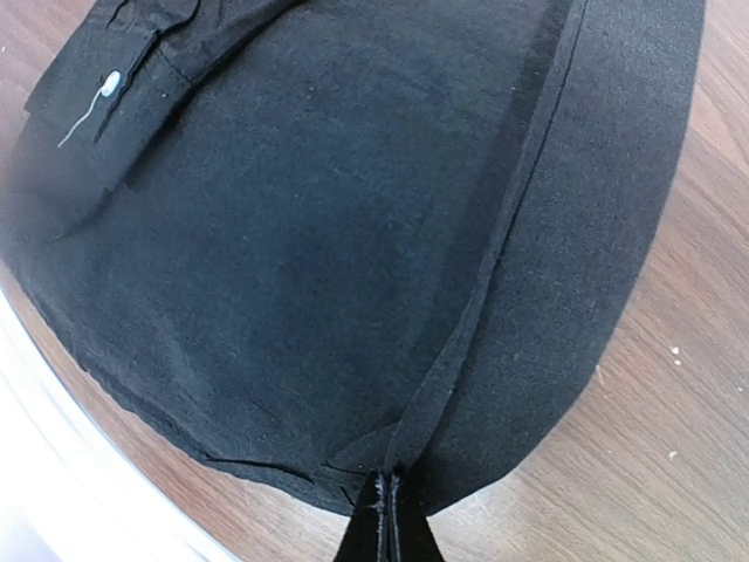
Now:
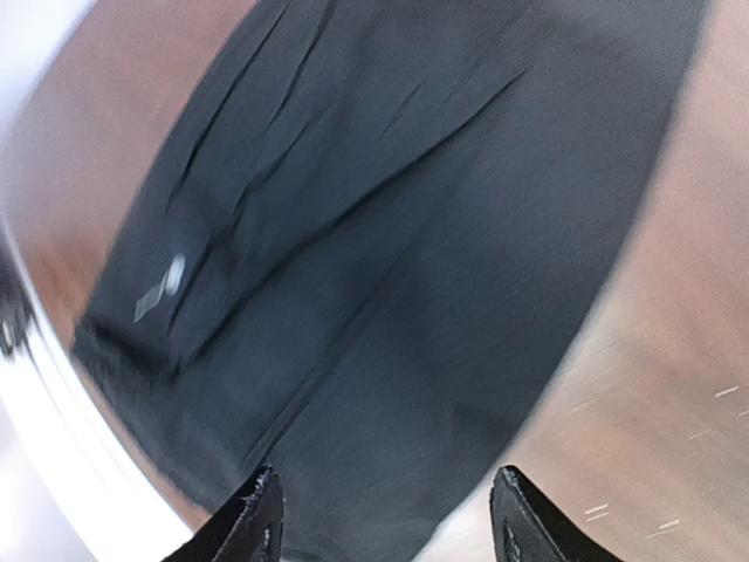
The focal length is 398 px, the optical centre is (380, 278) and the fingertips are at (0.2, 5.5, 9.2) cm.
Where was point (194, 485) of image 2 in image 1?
[124, 376]
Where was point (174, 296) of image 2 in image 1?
[111, 96]
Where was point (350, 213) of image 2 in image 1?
out of view
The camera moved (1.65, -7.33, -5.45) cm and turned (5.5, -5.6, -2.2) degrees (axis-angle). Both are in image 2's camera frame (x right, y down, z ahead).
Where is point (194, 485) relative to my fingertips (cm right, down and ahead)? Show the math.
Match in image 1: (124, 376)
Lens distortion: too large to triangulate
Estimated depth ≈ 19.8 cm
Right of the camera ≈ -11.1 cm
Down from the camera ≈ 12.4 cm
Offset = (right, down, depth) - fingertips = (-11.1, 12.4, 19.8) - (0.2, 5.5, 9.2) = (-11.3, 6.9, 10.6) cm
Between the fingers? no
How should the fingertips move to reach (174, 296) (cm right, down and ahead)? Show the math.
Match in image 1: (111, 96)
Lens distortion: too large to triangulate
Estimated depth ≈ 19.7 cm
Right of the camera ≈ -11.2 cm
Down from the camera ≈ 1.0 cm
Offset = (right, down, depth) - fingertips = (-11.2, 1.0, 19.7) - (0.2, 5.5, 9.2) = (-11.4, -4.5, 10.5) cm
Between the fingers? no
